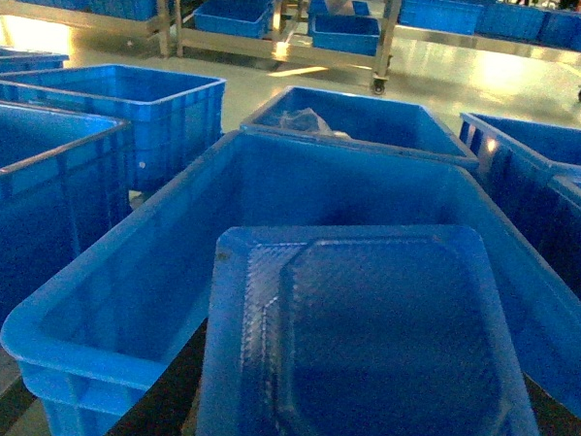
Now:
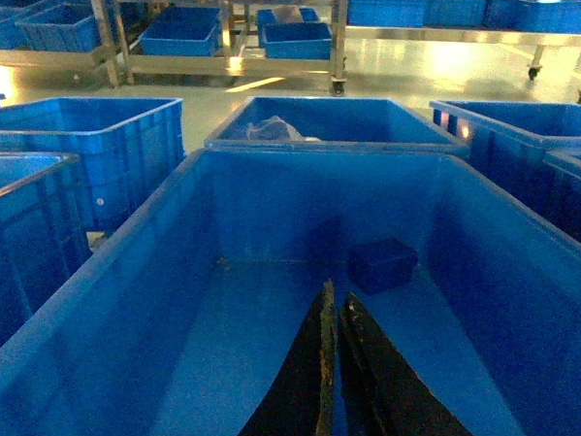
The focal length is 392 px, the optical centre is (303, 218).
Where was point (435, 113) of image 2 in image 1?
[464, 124]
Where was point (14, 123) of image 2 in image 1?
[74, 84]
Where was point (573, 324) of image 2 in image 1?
[523, 322]
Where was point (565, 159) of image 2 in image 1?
[566, 185]
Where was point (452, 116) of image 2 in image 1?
[478, 130]
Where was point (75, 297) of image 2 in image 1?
[126, 234]
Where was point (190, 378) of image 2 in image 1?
[200, 323]
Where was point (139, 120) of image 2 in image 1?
[185, 96]
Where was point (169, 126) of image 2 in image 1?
[210, 104]
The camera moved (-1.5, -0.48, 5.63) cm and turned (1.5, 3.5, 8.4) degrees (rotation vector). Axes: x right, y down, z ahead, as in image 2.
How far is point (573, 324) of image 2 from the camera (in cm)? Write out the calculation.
In image 1: (523, 322)
Lens distortion: small
Without the rotation = (523, 322) rotated by (-1.5, -3.5, -8.4) degrees = (507, 299)
Disparity in x = 507 - 573 = -66 px
Pixels from centre = 507 - 303 = 204 px
Depth = (focal length * move right - pixels from centre * move ahead) / disparity = (392 * (-1.5) - 204 * 5.63) / (-66) = (-588 - 1148.52) / (-66) = -1736.52 / (-66) = 26.3 cm
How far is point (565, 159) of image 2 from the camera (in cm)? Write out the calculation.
In image 1: (566, 185)
Lens distortion: small
Without the rotation = (566, 185) rotated by (-1.5, -3.5, -8.4) degrees = (525, 162)
Disparity in x = 525 - 565 = -40 px
Pixels from centre = 525 - 303 = 222 px
Depth = (focal length * move right - pixels from centre * move ahead) / disparity = (392 * (-1.5) - 222 * 5.63) / (-40) = (-588 - 1249.86) / (-40) = -1837.86 / (-40) = 45.9 cm
